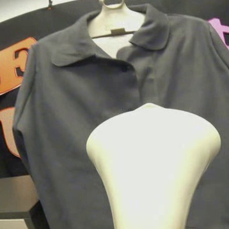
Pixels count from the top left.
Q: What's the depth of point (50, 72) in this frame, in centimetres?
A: Point (50, 72) sits about 40.6 cm away.
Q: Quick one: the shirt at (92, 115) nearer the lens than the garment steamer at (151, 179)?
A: No.
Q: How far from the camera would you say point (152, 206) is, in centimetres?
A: That's 10.5 cm.
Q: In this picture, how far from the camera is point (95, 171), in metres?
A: The camera is 0.360 m from point (95, 171).
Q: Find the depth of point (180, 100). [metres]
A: About 0.365 m.
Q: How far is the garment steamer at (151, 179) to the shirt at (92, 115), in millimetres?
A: They're about 270 mm apart.
